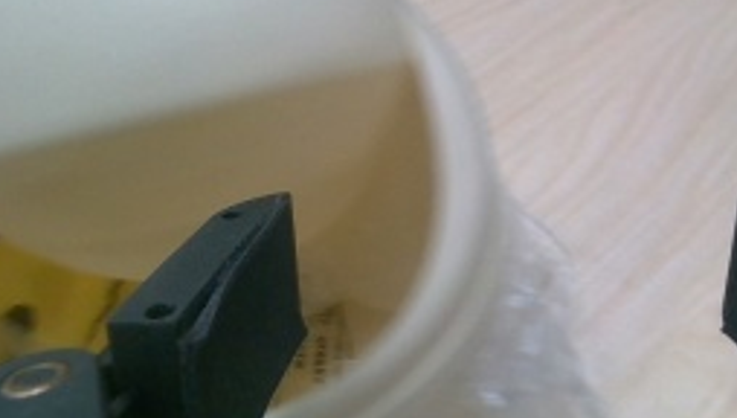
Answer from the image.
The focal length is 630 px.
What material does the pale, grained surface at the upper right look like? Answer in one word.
Wood
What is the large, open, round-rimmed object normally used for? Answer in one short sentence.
It is used for holding or storing things.
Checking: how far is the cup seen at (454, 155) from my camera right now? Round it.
0.13 m, roughly.
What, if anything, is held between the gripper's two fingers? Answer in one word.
Unclear
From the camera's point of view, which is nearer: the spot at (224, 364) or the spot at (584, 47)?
It looks like the spot at (224, 364) is nearer.
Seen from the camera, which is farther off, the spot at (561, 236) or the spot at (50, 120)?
the spot at (561, 236)
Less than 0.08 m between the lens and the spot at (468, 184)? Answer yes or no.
no
